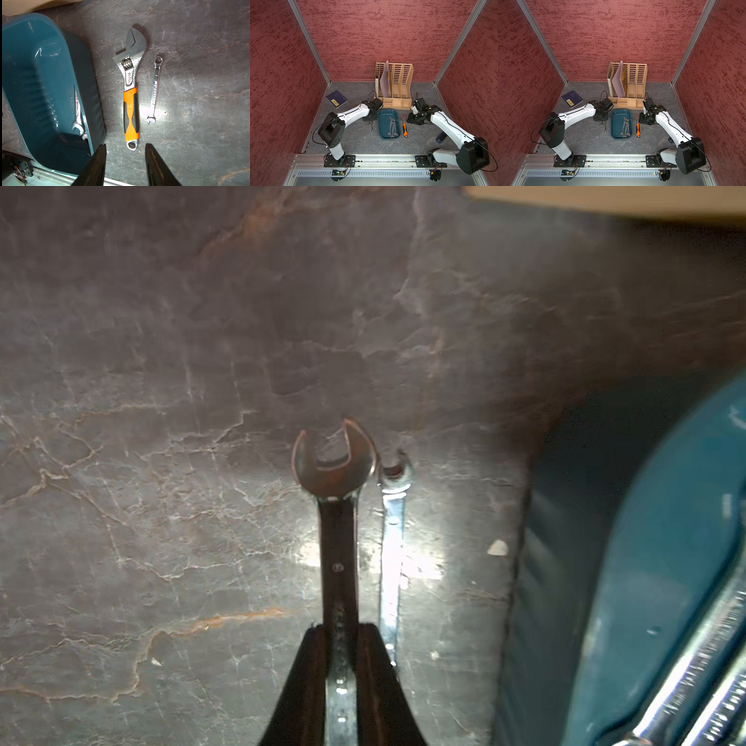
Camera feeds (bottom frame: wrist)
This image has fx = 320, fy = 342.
How much farther forward along the tool axis is the thin wrench at [393, 546] than the fingertips? Roughly is fine.
Answer:
Along the gripper's pointing direction, the thin wrench at [393, 546] lies ahead of the fingertips by 6 centimeters.
How should I move, left or right, to get my gripper in line with the thin wrench at [393, 546]?
Answer:
From the hand's current position, the thin wrench at [393, 546] is to the right.
